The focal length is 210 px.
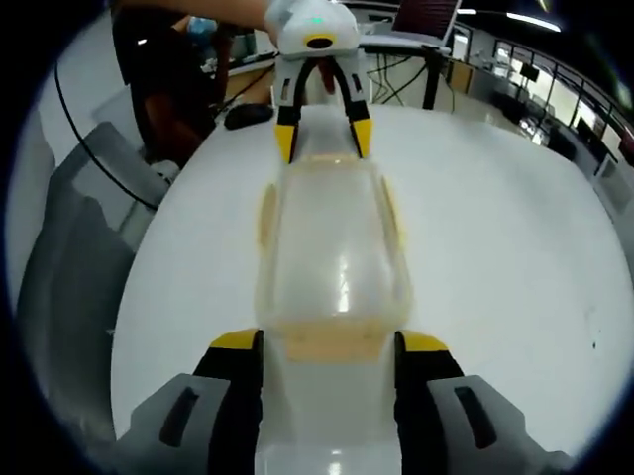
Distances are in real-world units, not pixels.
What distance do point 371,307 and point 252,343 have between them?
83 mm

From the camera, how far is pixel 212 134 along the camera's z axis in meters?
0.331

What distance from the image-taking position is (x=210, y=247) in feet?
0.580

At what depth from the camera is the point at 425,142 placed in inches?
10.13

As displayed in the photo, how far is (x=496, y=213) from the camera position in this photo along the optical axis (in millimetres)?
179

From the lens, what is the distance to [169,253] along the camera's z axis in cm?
17.6

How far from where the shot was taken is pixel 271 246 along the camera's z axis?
0.173 m

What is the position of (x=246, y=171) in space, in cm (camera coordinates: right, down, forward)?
(-10.0, -8.6, 23.8)

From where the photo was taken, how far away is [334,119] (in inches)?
12.05

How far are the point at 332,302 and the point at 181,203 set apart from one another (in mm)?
223

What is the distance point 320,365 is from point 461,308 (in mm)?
111

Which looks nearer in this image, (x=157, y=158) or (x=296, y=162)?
(x=296, y=162)

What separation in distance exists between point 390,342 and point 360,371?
2.8 centimetres

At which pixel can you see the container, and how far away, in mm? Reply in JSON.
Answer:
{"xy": [332, 262], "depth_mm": 161}

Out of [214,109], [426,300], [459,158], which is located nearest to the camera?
[426,300]

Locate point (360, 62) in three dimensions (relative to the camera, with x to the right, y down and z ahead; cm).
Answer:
(3.6, -18.9, 16.1)

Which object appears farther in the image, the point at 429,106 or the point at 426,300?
the point at 429,106

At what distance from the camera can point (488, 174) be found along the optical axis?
0.712 feet
